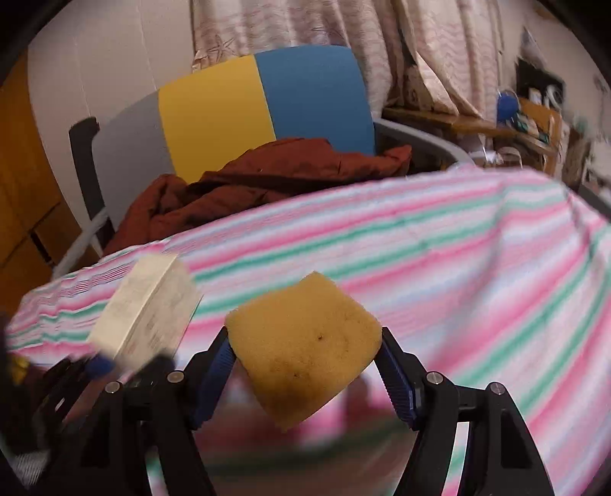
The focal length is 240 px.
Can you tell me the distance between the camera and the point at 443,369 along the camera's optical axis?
12.1 cm

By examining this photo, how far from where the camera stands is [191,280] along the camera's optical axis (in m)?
0.18

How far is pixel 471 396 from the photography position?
2.38 inches

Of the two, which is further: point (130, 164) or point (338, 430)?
point (130, 164)

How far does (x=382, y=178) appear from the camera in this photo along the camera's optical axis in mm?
399

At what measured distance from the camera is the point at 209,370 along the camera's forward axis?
0.08 m

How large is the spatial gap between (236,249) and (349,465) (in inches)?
8.73

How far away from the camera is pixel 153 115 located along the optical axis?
578mm

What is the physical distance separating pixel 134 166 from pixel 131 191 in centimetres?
9.9

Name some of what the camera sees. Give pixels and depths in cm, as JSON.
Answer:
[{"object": "yellow sponge block", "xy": [306, 347], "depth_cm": 10.0}]

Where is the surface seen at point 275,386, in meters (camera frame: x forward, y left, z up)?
(0.090, 0.012, -0.050)

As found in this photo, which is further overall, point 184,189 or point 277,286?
point 184,189

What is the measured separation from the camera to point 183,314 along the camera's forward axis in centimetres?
17.4

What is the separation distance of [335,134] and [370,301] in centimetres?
75.0

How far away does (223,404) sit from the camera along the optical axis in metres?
0.13

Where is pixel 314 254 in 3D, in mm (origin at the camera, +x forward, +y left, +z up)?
(221, -10, 12)

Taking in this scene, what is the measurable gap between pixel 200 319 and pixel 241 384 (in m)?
0.07

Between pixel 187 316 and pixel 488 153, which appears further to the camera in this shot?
pixel 488 153
